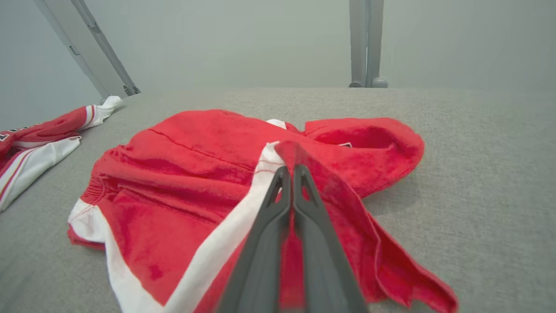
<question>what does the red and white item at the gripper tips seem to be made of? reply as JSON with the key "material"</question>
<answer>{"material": "fabric"}</answer>
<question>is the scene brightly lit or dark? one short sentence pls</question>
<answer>The scene is brightly lit.</answer>
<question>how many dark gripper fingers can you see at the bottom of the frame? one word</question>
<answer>Two</answer>
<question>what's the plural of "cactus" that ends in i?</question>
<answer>Cacti</answer>
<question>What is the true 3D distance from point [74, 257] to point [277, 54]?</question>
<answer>62.2 cm</answer>
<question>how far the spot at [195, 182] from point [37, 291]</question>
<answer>18.0 cm</answer>
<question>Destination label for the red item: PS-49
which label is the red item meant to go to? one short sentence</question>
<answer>The red item should go to PS-49.</answer>
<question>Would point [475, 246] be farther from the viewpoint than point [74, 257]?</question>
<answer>nope</answer>
